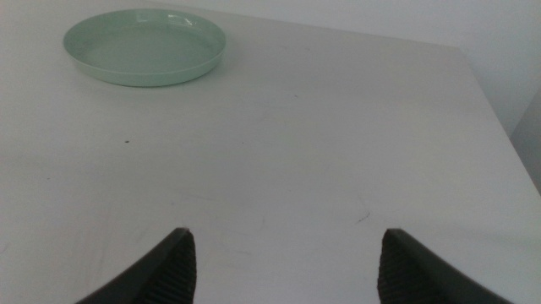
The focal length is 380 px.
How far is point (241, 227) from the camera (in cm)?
27.7
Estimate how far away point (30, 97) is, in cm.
37.1
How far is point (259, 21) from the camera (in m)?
0.594
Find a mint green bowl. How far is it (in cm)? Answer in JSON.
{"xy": [144, 46], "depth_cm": 48.0}
